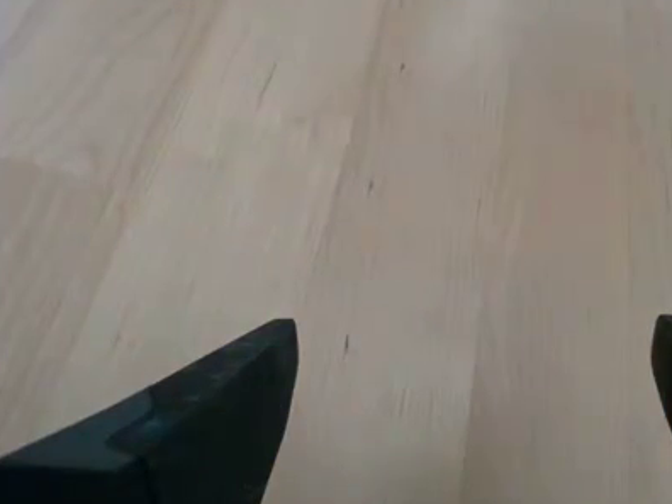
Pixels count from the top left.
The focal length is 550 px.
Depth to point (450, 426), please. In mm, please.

Point (450, 426) sits about 132 mm away.

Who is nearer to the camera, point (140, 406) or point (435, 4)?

The nearer one is point (140, 406).

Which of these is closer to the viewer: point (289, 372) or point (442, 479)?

Point (289, 372) sits closer.

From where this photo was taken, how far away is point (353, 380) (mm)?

Estimated at 134 mm.

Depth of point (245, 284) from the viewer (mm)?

Depth: 141 mm.

